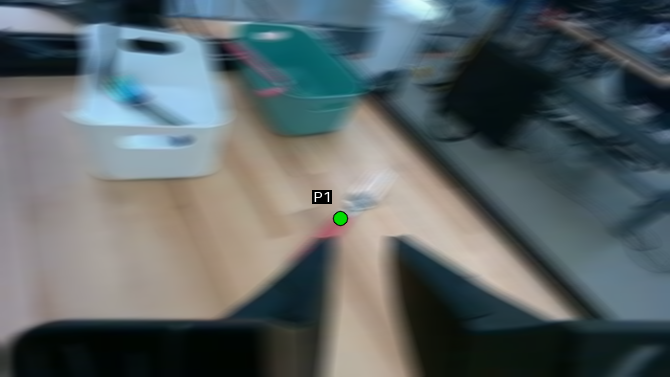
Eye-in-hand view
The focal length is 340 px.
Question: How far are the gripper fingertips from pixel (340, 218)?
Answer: 309mm, roughly.

